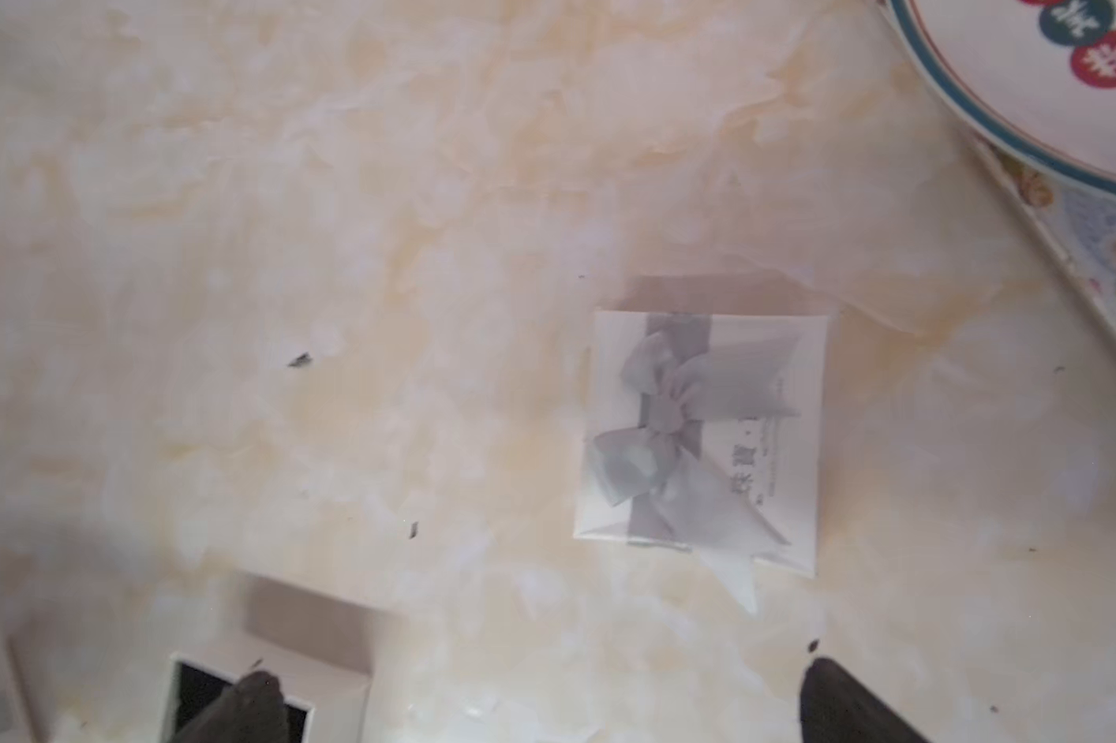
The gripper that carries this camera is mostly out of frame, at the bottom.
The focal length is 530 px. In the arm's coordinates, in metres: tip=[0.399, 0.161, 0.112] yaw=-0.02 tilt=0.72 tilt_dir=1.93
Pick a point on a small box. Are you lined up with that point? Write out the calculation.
Small box: at (321, 691)
Spot straight below the gripper: (633, 603)
Error right in the picture ≈ -0.118 m
Error up in the picture ≈ -0.034 m
Picture right, in the arm's axes = (cos(yaw), sin(yaw)) = (cos(-0.02), sin(-0.02)) = (1.000, -0.020)
Picture up, in the arm's axes = (-sin(yaw), cos(yaw)) = (0.020, 1.000)
Move = error right × picture right + error up × picture up = -0.118 × (1.000, -0.020) + (-0.034) × (0.020, 1.000) = (-0.119, -0.032) m
Goal = tip + move = (0.399, 0.161) + (-0.119, -0.032) = (0.280, 0.129) m
Distance to move = √((-0.119)² + (-0.032)²) = 0.123 m
Lined up (within 0.02 m)? 0.123 ≥ 0.02, so no
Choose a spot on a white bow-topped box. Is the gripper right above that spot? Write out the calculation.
White bow-topped box: at (727, 467)
Spot straight below the gripper: (633, 603)
Error right in the picture ≈ 0.035 m
Error up in the picture ≈ 0.044 m
Picture right, in the arm's axes = (cos(yaw), sin(yaw)) = (cos(-0.02), sin(-0.02)) = (1.000, -0.020)
Picture up, in the arm's axes = (-sin(yaw), cos(yaw)) = (0.020, 1.000)
Move = error right × picture right + error up × picture up = 0.035 × (1.000, -0.020) + 0.044 × (0.020, 1.000) = (0.036, 0.043) m
Goal = tip + move = (0.399, 0.161) + (0.036, 0.043) = (0.435, 0.204) m
Distance to move = √(0.036² + 0.043²) = 0.056 m
Lined up (within 0.02 m)? 0.056 ≥ 0.02, so no
